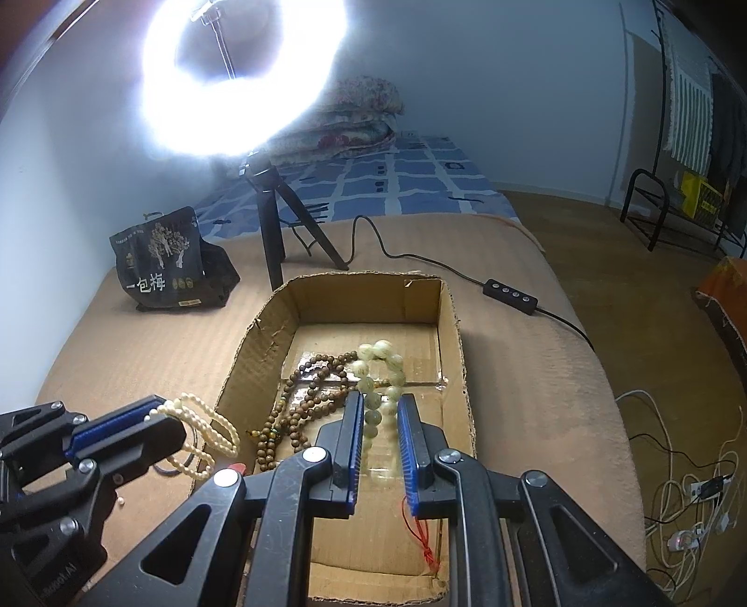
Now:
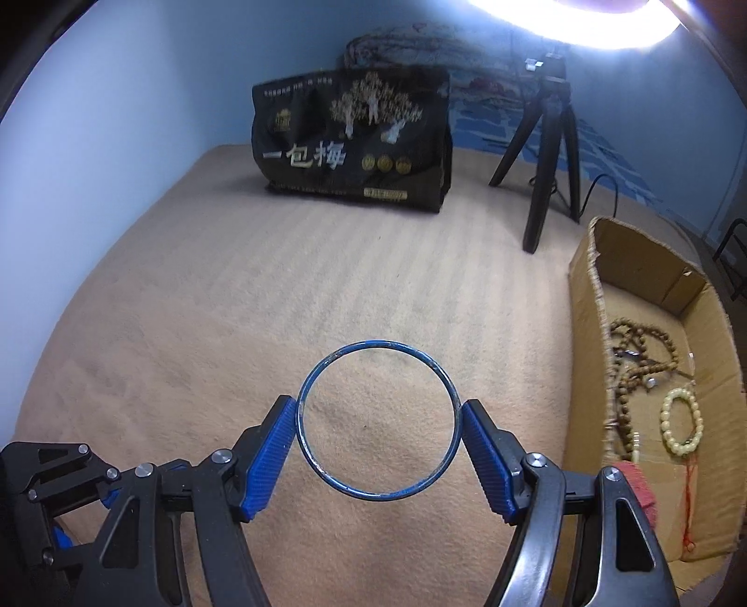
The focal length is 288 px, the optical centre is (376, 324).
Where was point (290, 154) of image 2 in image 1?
[139, 285]
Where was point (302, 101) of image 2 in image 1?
[134, 247]
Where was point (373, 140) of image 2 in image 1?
[173, 267]
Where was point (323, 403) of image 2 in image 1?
hidden
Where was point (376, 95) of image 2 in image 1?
[164, 237]
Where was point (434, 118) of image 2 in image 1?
[194, 244]
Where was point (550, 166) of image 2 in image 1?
[274, 246]
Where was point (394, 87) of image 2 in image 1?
[171, 229]
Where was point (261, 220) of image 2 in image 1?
[132, 335]
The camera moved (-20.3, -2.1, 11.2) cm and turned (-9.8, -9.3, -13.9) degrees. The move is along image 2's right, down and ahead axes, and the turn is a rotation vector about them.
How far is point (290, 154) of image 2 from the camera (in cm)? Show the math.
Match in image 1: (139, 285)
Lens distortion: too large to triangulate
Estimated depth ~ 28.1 cm
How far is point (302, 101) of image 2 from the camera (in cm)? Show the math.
Match in image 1: (134, 247)
Lens distortion: too large to triangulate
Estimated depth ~ 23.6 cm
